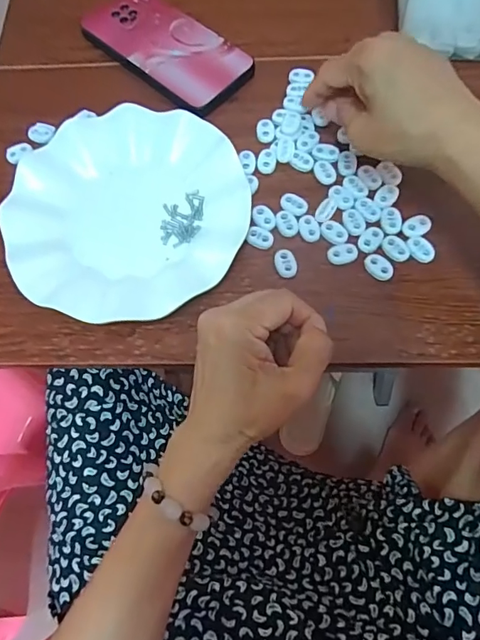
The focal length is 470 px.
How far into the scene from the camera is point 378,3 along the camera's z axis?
1.472ft

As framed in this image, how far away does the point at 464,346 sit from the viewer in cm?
34.2

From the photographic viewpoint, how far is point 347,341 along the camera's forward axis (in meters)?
0.346

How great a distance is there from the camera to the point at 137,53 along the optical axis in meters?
0.425

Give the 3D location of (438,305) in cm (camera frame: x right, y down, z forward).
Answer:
(14.7, -1.1, 35.4)

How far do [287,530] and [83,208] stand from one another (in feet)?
1.246

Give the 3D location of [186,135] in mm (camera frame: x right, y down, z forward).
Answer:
(-44, -152, 386)

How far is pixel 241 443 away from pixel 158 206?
0.660 ft

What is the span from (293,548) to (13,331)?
343 millimetres

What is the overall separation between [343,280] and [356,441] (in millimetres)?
534

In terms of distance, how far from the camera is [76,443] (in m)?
0.430

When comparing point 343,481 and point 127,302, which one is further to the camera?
point 343,481

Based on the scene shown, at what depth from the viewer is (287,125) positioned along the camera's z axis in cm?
39.6

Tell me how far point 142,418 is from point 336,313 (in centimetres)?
23.1

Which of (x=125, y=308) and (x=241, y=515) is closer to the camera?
(x=125, y=308)

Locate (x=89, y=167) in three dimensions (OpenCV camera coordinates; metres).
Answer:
(-0.127, -0.129, 0.396)

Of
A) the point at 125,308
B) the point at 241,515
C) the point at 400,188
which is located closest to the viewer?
the point at 125,308

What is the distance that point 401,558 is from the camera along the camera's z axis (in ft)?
1.434

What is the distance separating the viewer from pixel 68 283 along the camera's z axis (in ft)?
1.153

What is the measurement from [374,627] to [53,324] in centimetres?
36.3

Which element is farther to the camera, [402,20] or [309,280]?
[402,20]

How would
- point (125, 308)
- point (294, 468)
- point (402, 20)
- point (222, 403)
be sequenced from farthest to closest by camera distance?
point (294, 468), point (402, 20), point (125, 308), point (222, 403)

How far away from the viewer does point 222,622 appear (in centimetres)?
39.7
